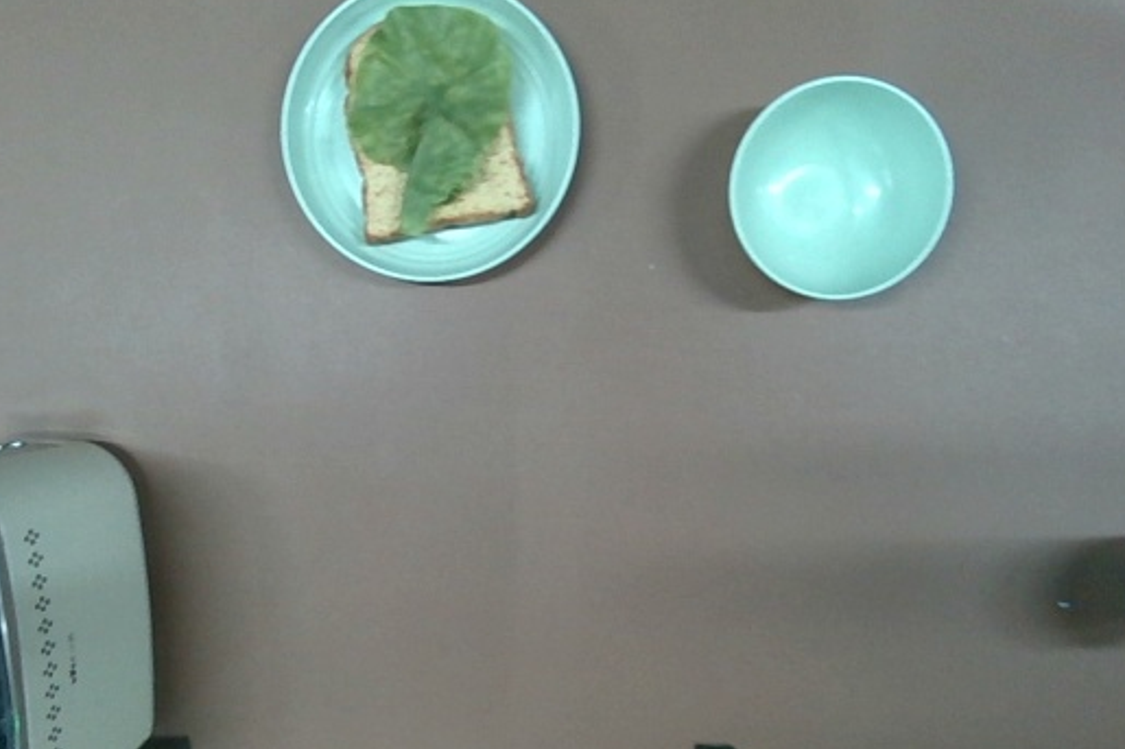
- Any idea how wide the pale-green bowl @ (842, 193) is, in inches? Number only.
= 5.2
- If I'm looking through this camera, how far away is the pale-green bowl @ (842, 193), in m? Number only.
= 0.560
